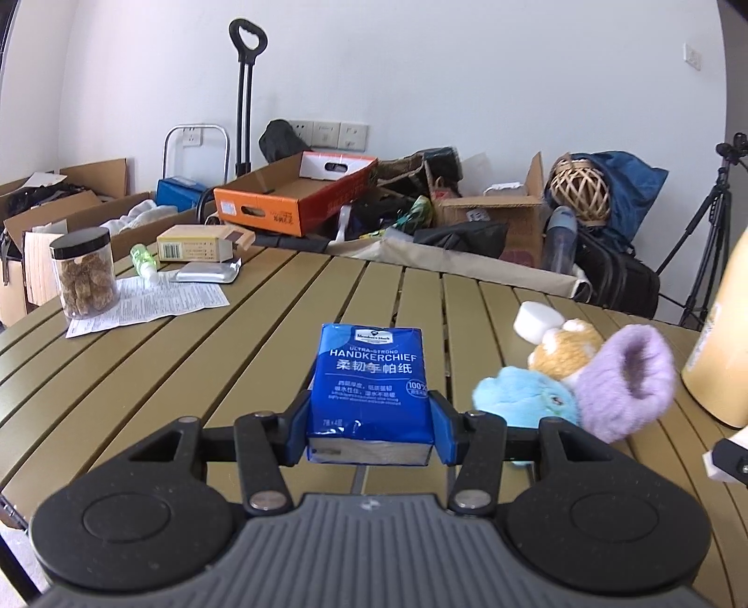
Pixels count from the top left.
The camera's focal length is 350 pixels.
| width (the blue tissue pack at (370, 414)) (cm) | 4.8 |
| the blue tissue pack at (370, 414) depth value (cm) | 13.2 |
